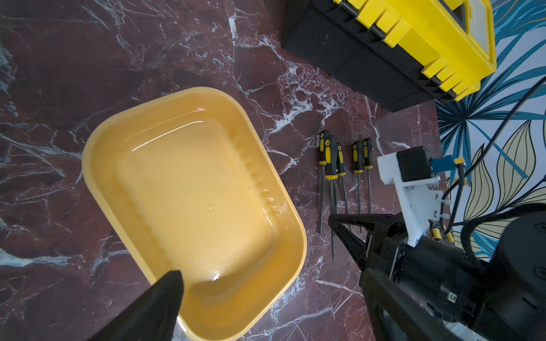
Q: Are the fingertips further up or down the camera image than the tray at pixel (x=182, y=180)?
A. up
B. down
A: B
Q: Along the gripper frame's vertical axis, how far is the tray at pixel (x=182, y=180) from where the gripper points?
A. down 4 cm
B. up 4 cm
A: A
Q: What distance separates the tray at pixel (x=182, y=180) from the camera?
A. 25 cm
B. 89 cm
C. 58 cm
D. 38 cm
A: A
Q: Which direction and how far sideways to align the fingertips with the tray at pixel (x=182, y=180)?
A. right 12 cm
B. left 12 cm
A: B
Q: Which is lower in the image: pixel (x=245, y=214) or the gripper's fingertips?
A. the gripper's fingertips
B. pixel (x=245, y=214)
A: A
